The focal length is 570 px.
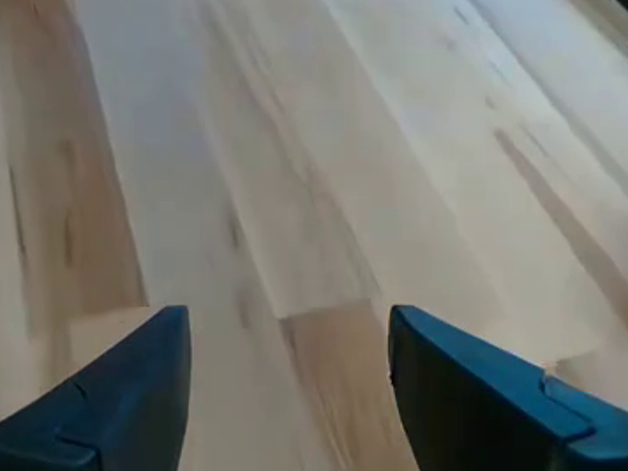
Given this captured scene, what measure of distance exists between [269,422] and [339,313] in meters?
0.050

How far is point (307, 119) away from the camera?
0.904 feet

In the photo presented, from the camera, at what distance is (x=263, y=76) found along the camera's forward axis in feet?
0.941

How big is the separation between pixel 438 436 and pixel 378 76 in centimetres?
24.2

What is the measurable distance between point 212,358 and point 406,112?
15.9cm

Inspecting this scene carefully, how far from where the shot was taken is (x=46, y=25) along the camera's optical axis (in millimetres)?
280

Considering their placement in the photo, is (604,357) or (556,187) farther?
(556,187)

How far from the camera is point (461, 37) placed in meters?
0.331

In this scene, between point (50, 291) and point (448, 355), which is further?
point (50, 291)

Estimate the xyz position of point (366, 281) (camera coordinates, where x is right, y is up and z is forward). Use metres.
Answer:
(0.020, -0.018, 0.231)

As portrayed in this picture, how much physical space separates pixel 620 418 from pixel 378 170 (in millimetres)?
203

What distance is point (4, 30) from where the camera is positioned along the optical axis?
27.3cm

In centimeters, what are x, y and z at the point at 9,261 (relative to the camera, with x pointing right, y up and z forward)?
(-11.6, -1.0, 20.6)

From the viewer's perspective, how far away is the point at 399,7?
338 mm

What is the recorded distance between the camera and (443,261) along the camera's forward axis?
9.60 inches

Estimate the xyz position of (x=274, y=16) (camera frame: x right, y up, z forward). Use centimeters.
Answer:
(-2.2, 12.1, 31.4)

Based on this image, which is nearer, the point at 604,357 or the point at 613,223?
the point at 604,357

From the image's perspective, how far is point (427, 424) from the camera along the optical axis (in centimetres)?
9.1

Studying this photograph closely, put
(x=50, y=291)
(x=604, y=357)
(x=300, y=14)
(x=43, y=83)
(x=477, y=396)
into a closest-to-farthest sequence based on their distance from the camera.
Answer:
(x=477, y=396)
(x=50, y=291)
(x=604, y=357)
(x=43, y=83)
(x=300, y=14)

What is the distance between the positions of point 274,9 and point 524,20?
0.485 feet

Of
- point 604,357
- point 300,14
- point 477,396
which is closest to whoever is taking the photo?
point 477,396

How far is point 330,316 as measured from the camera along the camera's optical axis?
22.0 centimetres

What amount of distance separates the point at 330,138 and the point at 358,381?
11.6 centimetres
